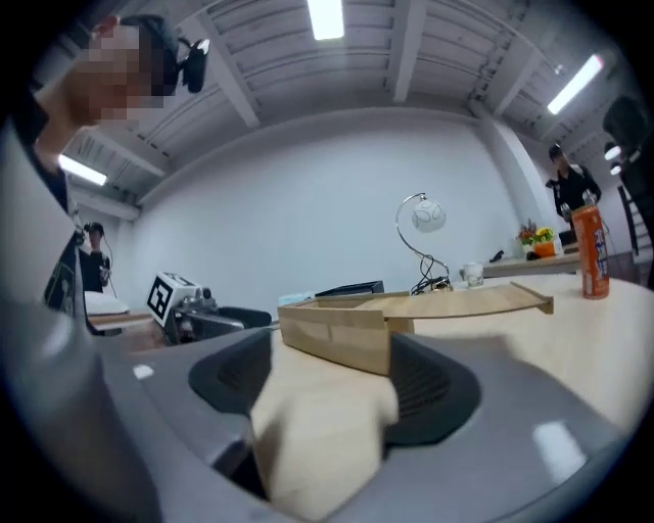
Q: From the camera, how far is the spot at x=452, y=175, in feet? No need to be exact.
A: roughly 4ft
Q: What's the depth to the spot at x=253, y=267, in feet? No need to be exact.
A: roughly 4ft
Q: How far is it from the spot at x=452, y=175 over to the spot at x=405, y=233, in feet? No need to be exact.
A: roughly 3ft
